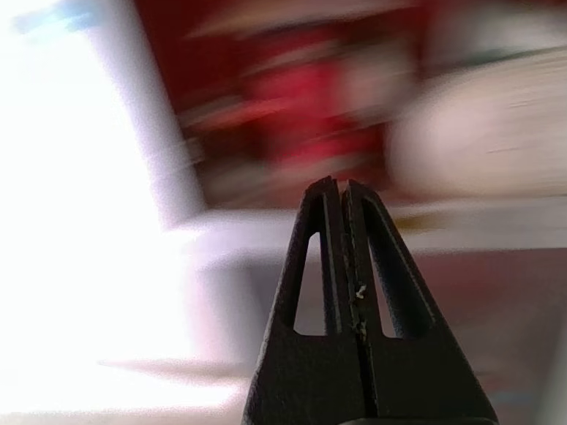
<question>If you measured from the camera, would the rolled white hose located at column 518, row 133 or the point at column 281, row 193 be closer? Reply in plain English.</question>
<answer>Of the point at column 281, row 193 and the rolled white hose located at column 518, row 133, the one nearer the lens is the rolled white hose located at column 518, row 133.</answer>
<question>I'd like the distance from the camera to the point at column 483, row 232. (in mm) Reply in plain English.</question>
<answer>The distance between the lens and the point at column 483, row 232 is 640mm.</answer>
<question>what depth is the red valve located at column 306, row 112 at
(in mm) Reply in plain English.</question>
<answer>Seen from the camera, the red valve located at column 306, row 112 lies at a depth of 655mm.</answer>
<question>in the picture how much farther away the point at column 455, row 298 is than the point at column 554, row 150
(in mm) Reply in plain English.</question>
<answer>With the point at column 554, row 150 set to zero depth, the point at column 455, row 298 sits at 157mm.</answer>
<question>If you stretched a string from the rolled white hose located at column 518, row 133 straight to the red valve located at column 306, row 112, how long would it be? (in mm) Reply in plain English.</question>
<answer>distance from the rolled white hose located at column 518, row 133 to the red valve located at column 306, row 112 is roughly 276mm</answer>
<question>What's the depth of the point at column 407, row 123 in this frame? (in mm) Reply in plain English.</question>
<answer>Looking through the camera, the point at column 407, row 123 is about 620mm away.</answer>
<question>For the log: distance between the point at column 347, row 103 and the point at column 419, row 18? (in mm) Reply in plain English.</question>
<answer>The 3D distance between the point at column 347, row 103 and the point at column 419, row 18 comes to 139mm.</answer>
